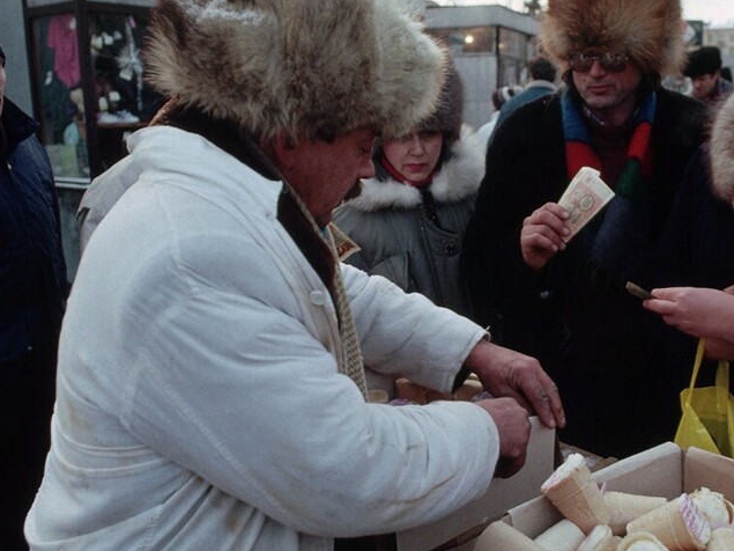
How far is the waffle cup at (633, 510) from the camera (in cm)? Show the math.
Edges: (602, 494), (667, 502)
Physical size: about 11.5 cm
Apparent size = sqrt((667 - 602)^2 + (502 - 494)^2) = 65 px
Focal length: about 770 px
Distance = focal length * physical size / apparent size = 770 * 11.5 / 65 = 136.2 cm
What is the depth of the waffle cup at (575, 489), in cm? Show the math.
Edges: (571, 453), (605, 525)
Physical size: about 13.5 cm
Apparent size = sqrt((605 - 571)^2 + (525 - 453)^2) = 80 px
Distance = focal length * physical size / apparent size = 770 * 13.5 / 80 = 129.9 cm
